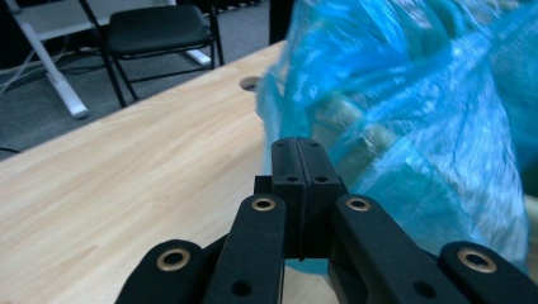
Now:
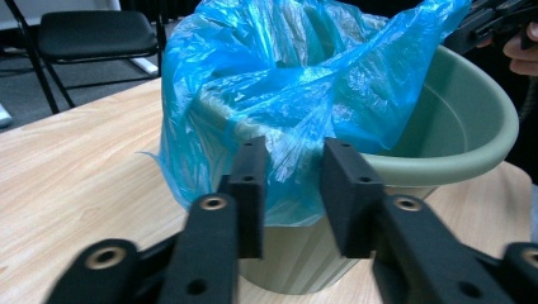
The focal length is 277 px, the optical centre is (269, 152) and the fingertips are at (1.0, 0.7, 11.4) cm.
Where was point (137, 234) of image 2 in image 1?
[203, 223]
